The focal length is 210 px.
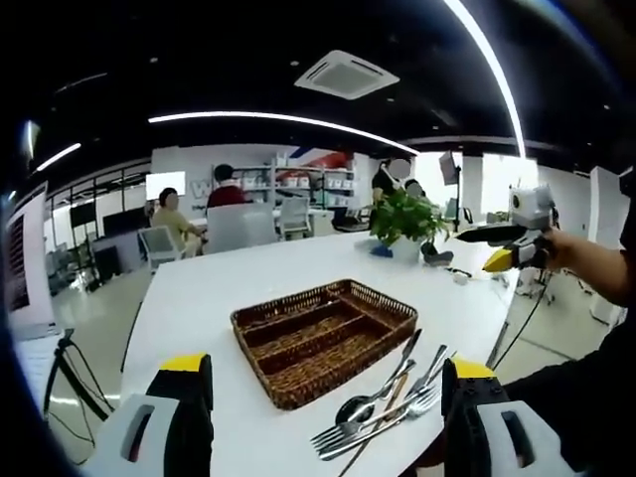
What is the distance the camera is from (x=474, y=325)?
42.8 cm

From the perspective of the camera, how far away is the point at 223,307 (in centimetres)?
52.3

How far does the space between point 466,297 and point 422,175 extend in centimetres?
522.9

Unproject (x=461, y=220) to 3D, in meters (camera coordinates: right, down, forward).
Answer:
(2.034, -0.565, 2.732)

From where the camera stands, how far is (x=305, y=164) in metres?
5.234

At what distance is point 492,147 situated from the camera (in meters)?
3.244

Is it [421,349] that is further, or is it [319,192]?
[319,192]

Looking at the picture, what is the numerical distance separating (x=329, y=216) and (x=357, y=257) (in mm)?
2304

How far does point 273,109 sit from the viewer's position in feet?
9.917

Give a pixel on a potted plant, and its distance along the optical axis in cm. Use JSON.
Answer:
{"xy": [407, 219], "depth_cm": 80.6}

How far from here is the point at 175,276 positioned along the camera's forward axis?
2.320 ft

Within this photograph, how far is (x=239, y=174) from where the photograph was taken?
454.4 centimetres

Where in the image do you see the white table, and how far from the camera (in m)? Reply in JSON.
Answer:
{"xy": [199, 298], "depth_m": 0.558}

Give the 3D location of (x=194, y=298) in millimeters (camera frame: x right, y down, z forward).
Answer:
(-425, 131, 554)

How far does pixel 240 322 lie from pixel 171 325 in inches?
8.29

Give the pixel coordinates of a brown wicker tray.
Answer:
[324, 333]

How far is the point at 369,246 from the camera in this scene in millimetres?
1186

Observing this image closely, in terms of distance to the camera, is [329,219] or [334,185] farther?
[334,185]

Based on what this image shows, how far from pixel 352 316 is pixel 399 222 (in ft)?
1.716

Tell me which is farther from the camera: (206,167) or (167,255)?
(206,167)
